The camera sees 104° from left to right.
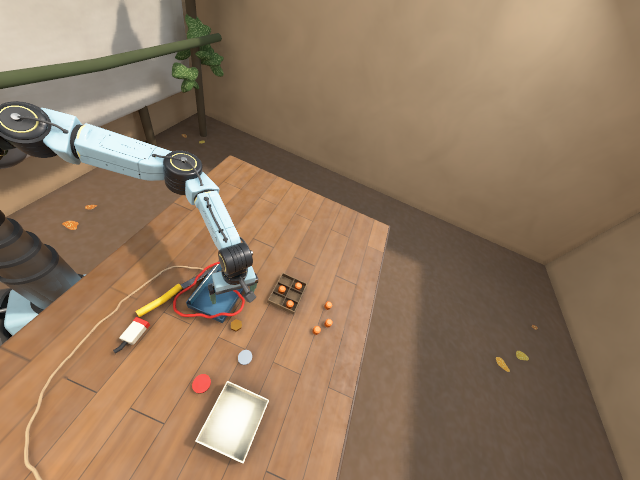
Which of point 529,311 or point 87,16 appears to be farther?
point 529,311

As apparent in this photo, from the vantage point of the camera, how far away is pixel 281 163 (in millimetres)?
2621

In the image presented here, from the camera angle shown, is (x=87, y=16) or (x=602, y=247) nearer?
(x=87, y=16)

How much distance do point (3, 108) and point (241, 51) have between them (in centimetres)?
219.6

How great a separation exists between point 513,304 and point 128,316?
278.5 cm

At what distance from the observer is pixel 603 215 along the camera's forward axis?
2210 millimetres

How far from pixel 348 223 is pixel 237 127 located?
2241mm

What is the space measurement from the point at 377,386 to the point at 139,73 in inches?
107.20

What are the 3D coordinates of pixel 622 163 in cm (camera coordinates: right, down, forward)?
(232.1, -58.7, 191.5)

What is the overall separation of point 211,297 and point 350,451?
118.3 cm

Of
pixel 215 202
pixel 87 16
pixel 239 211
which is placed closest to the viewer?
pixel 215 202

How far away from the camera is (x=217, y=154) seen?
2442 millimetres

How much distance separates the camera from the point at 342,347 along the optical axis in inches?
32.44

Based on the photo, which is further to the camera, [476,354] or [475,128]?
[475,128]

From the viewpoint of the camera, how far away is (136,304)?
742 mm

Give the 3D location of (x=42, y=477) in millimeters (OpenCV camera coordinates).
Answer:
(-561, 480, 505)

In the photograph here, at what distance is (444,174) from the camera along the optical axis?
7.901 feet

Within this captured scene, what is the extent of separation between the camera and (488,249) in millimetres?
2652

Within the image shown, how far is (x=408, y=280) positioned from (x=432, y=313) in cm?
30.8

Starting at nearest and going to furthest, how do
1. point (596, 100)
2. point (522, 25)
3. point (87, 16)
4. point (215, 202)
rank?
point (215, 202), point (87, 16), point (522, 25), point (596, 100)

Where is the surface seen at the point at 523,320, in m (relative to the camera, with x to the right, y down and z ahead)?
(1.765, 0.698, 2.165)

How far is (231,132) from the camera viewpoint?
2.72 m

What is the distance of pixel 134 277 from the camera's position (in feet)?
2.58
